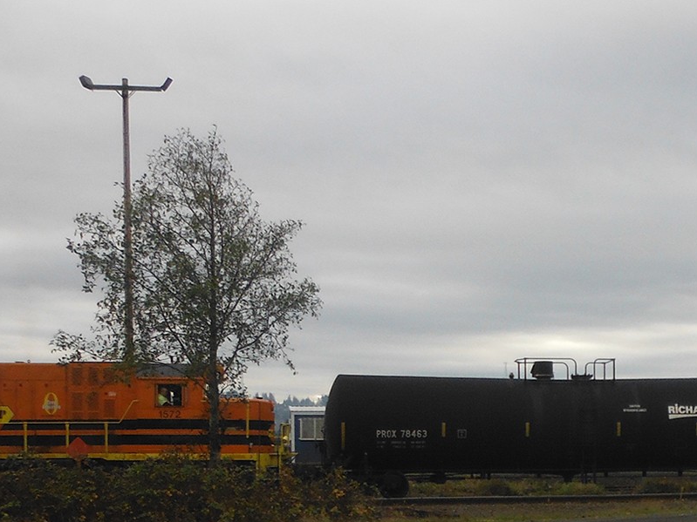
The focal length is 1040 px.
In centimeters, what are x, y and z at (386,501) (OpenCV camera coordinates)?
(93, 600, 2577)

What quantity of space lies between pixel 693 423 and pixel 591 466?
3218mm

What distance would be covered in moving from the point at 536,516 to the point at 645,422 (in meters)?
6.79

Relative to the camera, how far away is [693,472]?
1395 inches

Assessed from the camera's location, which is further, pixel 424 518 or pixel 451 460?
pixel 451 460

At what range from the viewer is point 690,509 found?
78.7 feet

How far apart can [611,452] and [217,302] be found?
1166 centimetres

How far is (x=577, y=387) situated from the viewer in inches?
1136

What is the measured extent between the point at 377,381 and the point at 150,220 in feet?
24.5

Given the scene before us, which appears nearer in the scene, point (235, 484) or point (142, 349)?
point (235, 484)

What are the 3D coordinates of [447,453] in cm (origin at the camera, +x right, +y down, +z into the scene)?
(272, 527, 2823)

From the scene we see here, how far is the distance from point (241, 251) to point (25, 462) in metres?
7.59

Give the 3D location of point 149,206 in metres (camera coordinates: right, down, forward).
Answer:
(-5.14, -1.39, 27.32)

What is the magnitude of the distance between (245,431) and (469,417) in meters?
6.19

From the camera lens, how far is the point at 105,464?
28616 millimetres

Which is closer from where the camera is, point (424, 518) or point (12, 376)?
point (424, 518)

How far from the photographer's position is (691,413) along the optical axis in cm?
2892

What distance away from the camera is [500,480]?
3589cm

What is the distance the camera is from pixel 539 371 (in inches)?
1168

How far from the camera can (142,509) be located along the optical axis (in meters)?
20.5

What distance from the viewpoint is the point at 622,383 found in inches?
1146
